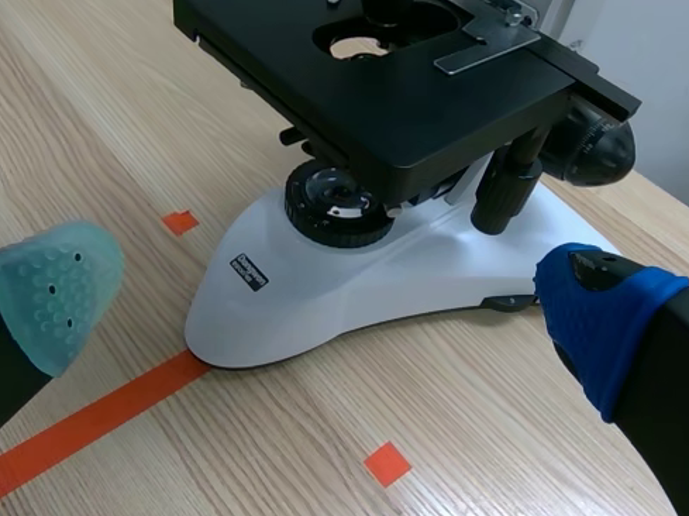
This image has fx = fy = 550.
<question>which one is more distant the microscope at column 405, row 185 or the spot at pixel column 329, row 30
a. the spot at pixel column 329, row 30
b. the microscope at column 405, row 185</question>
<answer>a</answer>
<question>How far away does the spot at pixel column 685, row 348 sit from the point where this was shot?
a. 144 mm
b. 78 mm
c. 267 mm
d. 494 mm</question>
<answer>b</answer>
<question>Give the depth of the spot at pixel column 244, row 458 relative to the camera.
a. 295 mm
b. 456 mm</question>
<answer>a</answer>
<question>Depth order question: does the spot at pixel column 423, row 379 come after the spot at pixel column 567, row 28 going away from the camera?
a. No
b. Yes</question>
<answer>b</answer>
